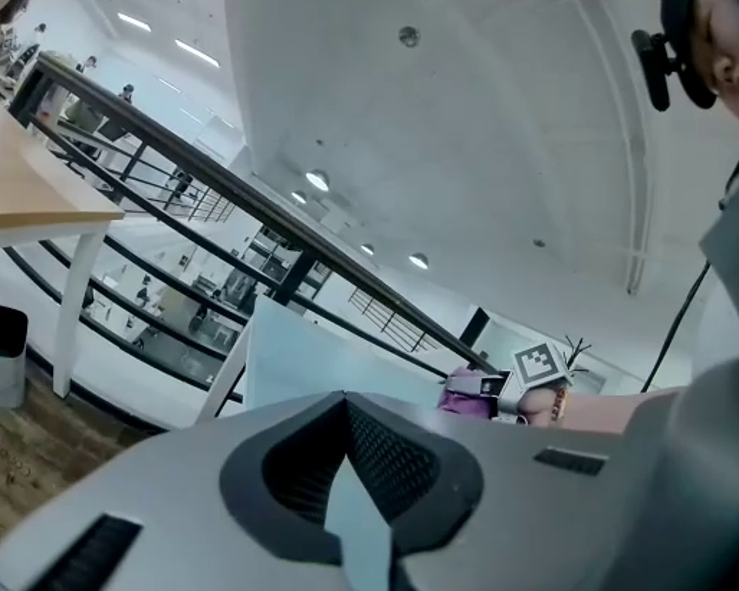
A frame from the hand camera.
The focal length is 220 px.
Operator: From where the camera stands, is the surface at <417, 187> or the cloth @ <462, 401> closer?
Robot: The cloth @ <462, 401>.
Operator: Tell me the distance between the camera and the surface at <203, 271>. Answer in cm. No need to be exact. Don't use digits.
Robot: Five hundred forty-four centimetres.
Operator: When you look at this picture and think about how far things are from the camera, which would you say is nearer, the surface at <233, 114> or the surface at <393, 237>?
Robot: The surface at <233, 114>.
